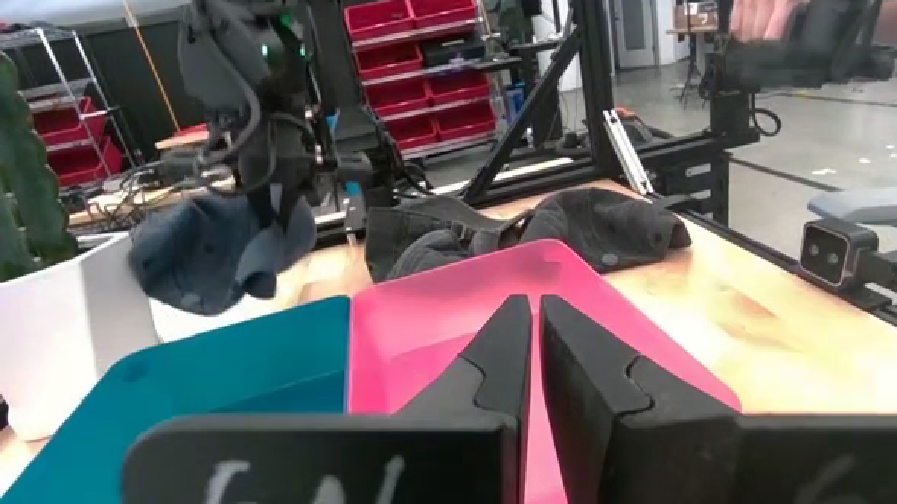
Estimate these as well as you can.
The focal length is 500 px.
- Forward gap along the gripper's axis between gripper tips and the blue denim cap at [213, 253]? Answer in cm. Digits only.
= 32.8
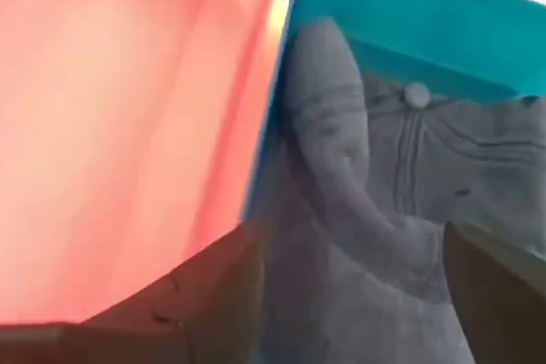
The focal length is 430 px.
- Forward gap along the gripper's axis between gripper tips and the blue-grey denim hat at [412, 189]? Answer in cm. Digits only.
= 11.7
